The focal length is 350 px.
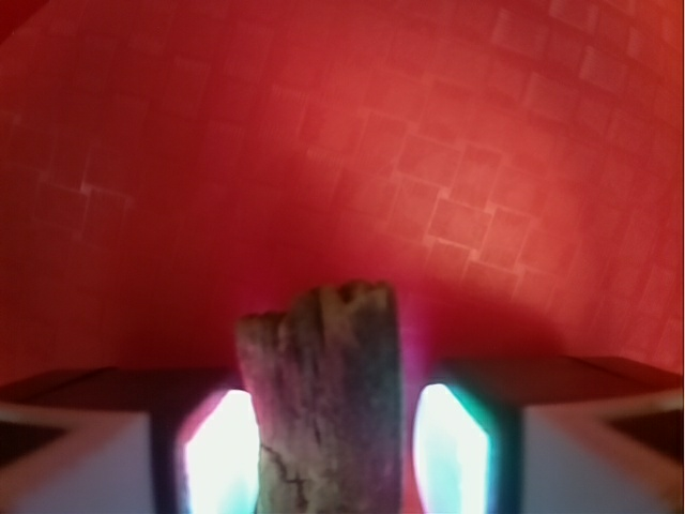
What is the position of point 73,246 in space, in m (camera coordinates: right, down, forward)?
(-0.046, -0.003, 0.063)

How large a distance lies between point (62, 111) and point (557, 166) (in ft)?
0.295

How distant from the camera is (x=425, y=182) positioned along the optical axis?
0.203 feet

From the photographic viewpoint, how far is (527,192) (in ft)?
0.205

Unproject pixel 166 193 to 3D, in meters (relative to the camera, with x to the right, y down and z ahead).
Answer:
(-0.028, -0.012, 0.061)

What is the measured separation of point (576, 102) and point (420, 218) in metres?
0.036

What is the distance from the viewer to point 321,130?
6.0 centimetres

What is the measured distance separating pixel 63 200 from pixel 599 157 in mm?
99

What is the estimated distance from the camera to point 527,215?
6.3 centimetres

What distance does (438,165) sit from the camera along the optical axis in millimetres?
62

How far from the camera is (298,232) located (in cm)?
6.3

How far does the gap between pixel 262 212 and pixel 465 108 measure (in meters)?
0.040

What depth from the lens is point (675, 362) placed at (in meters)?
0.067

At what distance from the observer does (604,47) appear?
5.9cm

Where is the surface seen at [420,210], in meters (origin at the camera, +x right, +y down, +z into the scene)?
(0.017, -0.009, 0.063)

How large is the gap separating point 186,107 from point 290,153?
0.020 meters

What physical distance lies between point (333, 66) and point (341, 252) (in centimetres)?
3.2

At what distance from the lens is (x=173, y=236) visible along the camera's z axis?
63mm
